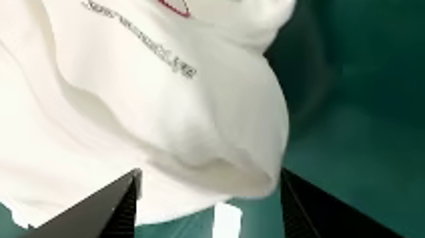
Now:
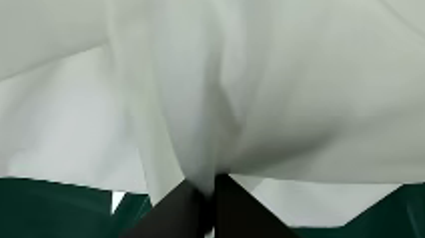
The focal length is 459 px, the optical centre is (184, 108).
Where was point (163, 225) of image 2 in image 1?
on the gripper
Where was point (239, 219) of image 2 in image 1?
on the gripper
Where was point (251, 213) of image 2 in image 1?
on the gripper
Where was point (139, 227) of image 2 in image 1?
on the gripper
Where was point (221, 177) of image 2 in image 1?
on the gripper
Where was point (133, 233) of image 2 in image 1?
on the gripper
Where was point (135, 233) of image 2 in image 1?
on the gripper
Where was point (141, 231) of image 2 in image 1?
on the gripper
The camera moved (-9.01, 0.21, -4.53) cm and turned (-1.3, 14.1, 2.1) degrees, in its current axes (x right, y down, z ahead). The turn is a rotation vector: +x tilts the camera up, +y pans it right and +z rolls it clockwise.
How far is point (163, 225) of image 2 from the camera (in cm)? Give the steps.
Match in image 1: it moves with the camera, so can't triangulate
Depth ≈ 11.7 cm
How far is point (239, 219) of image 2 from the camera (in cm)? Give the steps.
Match in image 1: it moves with the camera, so can't triangulate
Depth ≈ 12.1 cm
